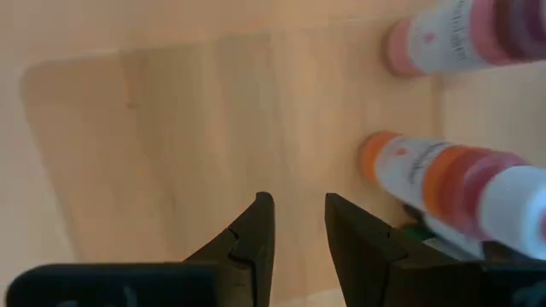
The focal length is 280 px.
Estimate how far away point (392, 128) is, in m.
0.175
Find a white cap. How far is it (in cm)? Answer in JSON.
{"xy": [513, 199], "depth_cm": 8.6}
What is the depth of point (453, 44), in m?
0.116
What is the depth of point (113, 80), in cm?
14.2
